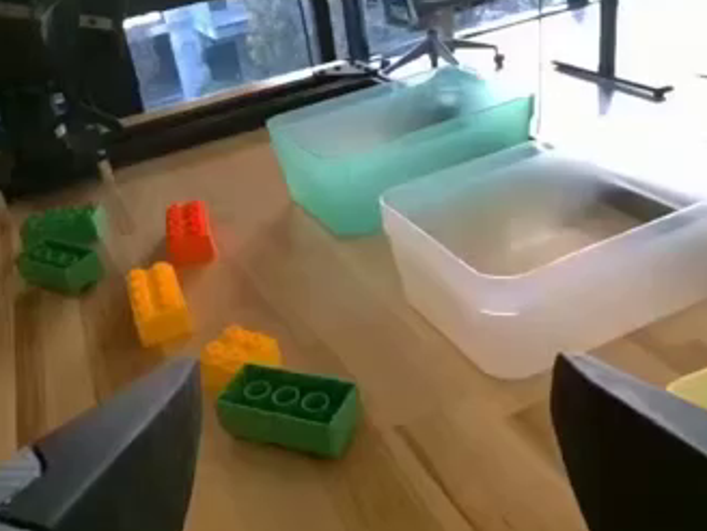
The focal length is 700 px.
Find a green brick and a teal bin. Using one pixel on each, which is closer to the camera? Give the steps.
Green brick: pixel (292, 411), depth ≈ 32.9 cm
Teal bin: pixel (343, 171), depth ≈ 48.2 cm
Comparison: 32.9 < 48.2
Answer: green brick
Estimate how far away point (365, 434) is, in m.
0.338
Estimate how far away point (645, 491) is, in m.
0.081
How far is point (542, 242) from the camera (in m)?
0.465
